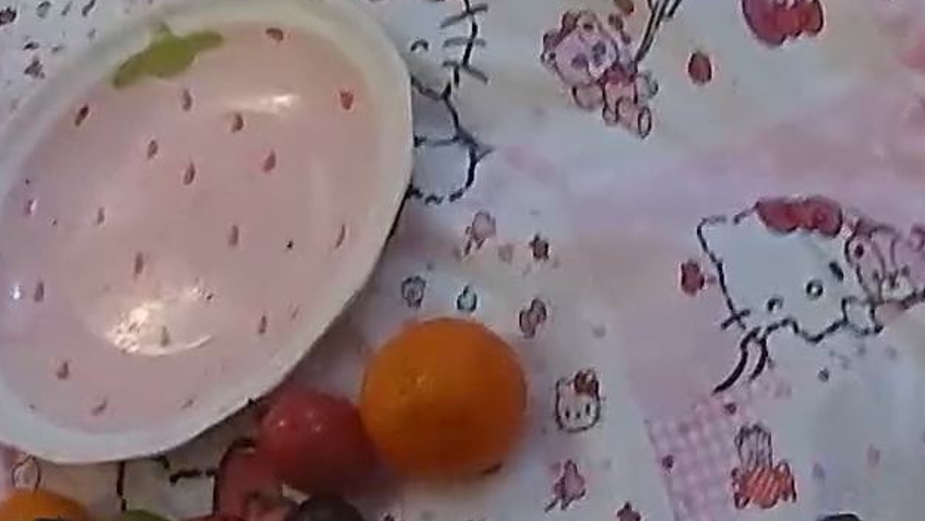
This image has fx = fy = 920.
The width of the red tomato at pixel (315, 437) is 3 centimeters.
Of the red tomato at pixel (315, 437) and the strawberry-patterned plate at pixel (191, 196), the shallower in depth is the red tomato.
